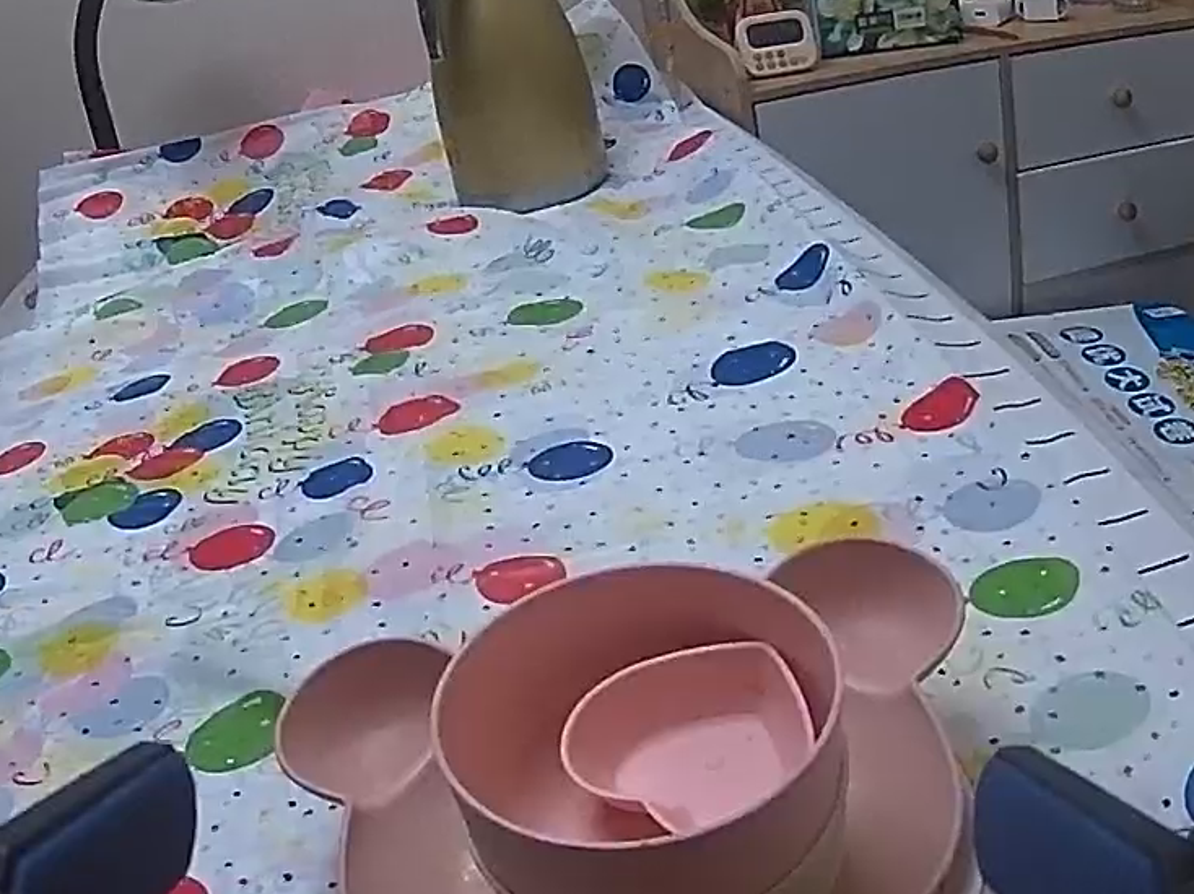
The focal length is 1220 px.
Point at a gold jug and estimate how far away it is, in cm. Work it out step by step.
Location: (511, 67)
Edge pixels: (431, 63), (572, 30)
Apparent size = √((572 - 431)² + (63 - 30)²) = 145 px
Physical size ≈ 12.4 cm
Distance from the camera = focal length · physical size / apparent size = 1220 · 12.4 / 145 = 104.3 cm
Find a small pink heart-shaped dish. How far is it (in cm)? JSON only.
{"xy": [698, 766], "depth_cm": 35.0}
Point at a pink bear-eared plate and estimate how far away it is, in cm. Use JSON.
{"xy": [357, 717], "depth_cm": 42.5}
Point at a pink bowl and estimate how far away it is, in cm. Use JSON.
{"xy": [519, 717], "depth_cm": 35.1}
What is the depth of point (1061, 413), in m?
0.595
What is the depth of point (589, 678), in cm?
36.6
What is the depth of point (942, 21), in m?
1.195
